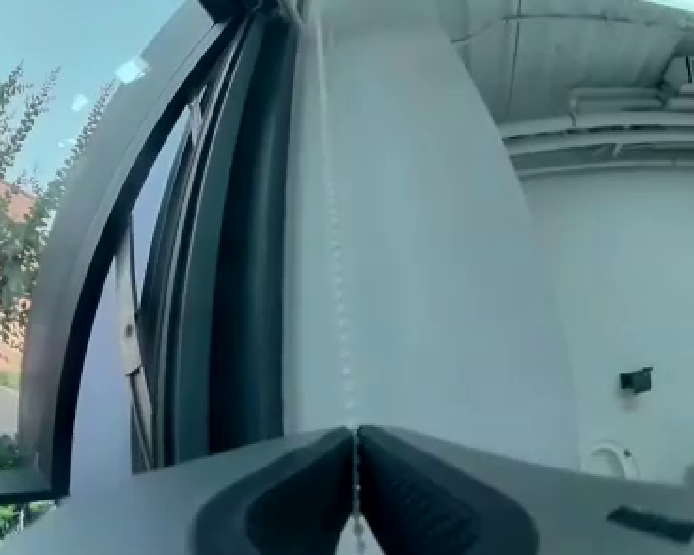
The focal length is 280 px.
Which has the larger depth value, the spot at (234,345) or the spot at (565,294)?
spot at (565,294)
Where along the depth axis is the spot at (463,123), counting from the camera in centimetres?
26.4
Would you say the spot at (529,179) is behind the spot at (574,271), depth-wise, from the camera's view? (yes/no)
yes
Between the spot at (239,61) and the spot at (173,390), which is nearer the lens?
spot at (173,390)
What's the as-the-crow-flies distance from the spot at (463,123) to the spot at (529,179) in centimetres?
205.3
